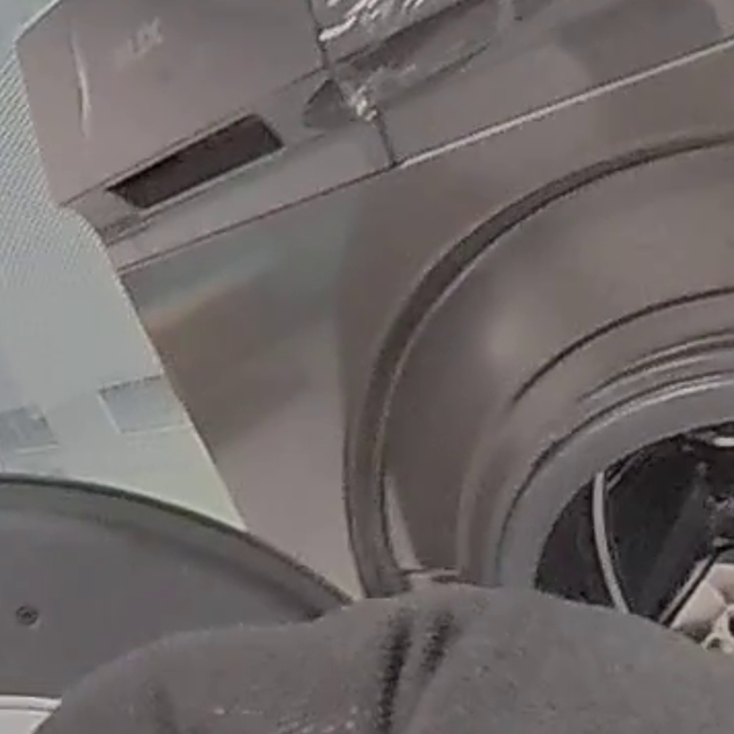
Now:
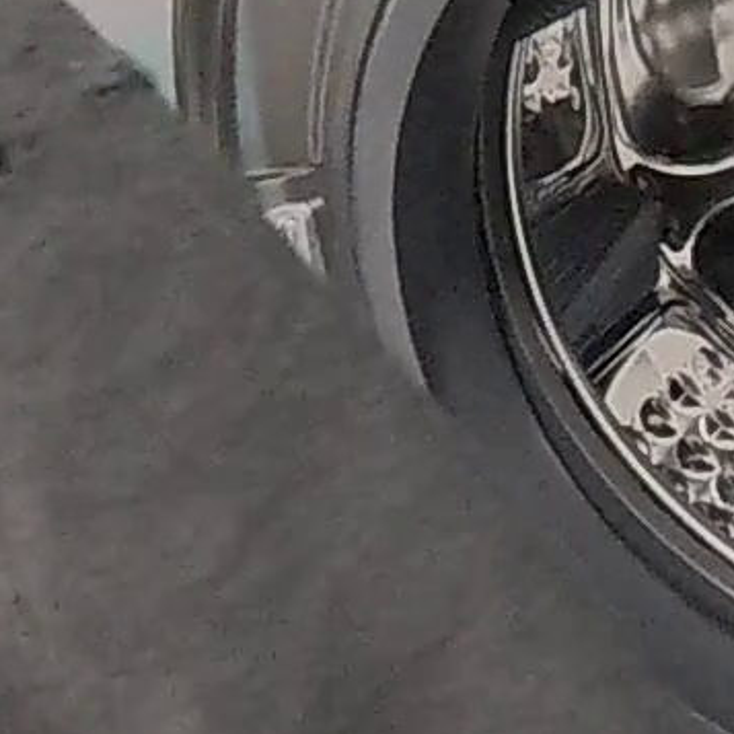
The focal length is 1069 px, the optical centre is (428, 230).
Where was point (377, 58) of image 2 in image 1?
[514, 526]
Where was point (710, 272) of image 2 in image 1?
out of view
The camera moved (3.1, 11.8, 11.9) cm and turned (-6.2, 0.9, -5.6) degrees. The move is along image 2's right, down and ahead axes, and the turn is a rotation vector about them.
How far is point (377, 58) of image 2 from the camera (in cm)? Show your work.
Same point in image 1: (514, 526)
Lens distortion: small
Without the rotation = (514, 526) rotated by (6.2, -0.9, 5.6) degrees = (472, 411)
Shift in y = 411 - 58 = 353 px
Pixels from centre = 411 - 230 = 181 px
Depth = (focal length · move down - pixels from centre · move ahead) / shift = (1069 · 11.8 - 181 · 11.9) / 353 = (12614.2 - 2153.9) / 353 = 10460.3 / 353 = 29.6 cm
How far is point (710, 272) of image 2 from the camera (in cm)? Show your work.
Same point in image 1: out of view, so can't triangulate
Depth by eye ≈ 61.1 cm
